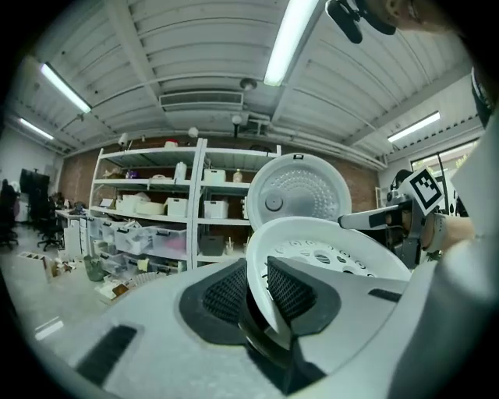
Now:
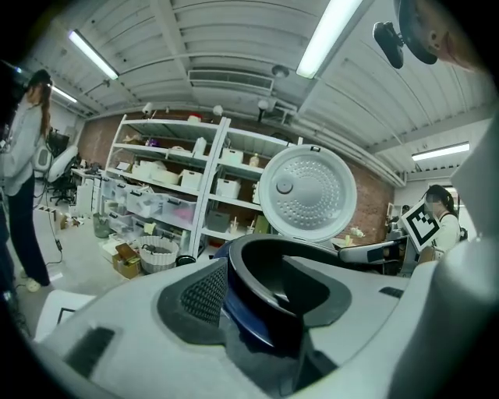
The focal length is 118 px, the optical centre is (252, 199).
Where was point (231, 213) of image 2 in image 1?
[224, 234]
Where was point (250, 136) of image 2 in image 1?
[229, 153]
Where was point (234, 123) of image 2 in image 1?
[211, 142]
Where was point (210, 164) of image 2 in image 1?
[194, 188]
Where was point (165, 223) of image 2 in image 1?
[158, 256]
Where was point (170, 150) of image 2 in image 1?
[151, 180]
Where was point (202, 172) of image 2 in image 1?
[187, 197]
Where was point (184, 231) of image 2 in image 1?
[179, 261]
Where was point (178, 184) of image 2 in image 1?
[165, 213]
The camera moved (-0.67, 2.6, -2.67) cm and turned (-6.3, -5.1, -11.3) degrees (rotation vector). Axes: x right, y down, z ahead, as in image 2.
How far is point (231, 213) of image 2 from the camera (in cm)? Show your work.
Match in image 1: (224, 234)
Lens distortion: small
Without the rotation = (224, 234) rotated by (6.3, 5.1, 11.3) degrees = (231, 215)
Parallax in y = 215 − 213 = 2 px, too small to triangulate
Depth by eye ≈ 190.4 cm
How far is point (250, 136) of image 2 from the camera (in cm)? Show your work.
Match in image 1: (229, 153)
Lens distortion: small
Without the rotation = (229, 153) rotated by (6.3, 5.1, 11.3) degrees = (250, 135)
Parallax in y = 135 − 136 = -1 px, too small to triangulate
Depth by eye ≈ 134.2 cm
